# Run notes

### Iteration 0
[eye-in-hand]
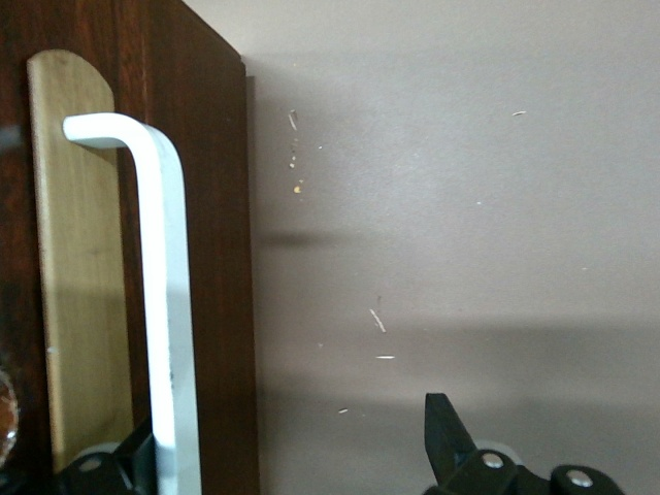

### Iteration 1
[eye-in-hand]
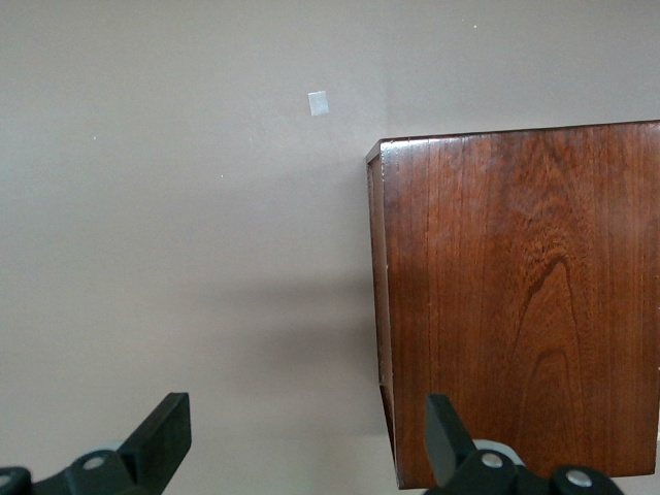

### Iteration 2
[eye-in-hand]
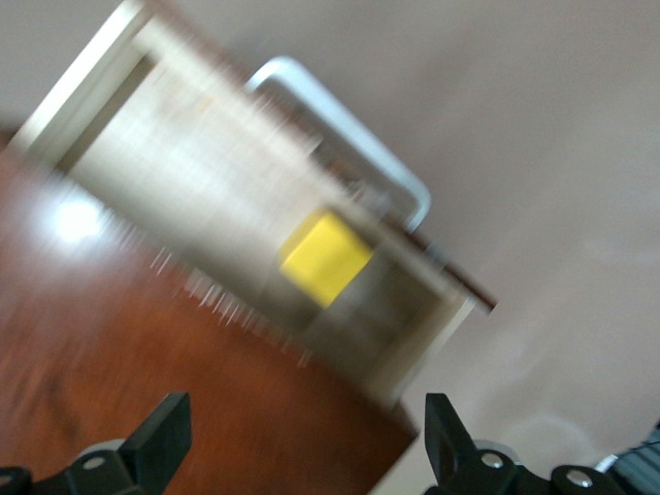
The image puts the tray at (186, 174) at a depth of 0.31 metres.
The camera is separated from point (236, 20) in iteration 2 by 0.40 metres.
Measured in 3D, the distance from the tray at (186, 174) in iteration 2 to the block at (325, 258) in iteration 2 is 0.12 metres.
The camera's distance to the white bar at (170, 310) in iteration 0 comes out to 0.12 metres.
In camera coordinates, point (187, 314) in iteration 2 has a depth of 0.24 metres.
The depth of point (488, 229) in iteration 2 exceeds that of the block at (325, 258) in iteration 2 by 0.20 metres.
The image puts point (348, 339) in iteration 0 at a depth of 0.26 metres.
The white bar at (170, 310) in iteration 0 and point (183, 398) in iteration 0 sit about 0.03 metres from each other.
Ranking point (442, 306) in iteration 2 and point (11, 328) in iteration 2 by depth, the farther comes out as point (442, 306) in iteration 2.
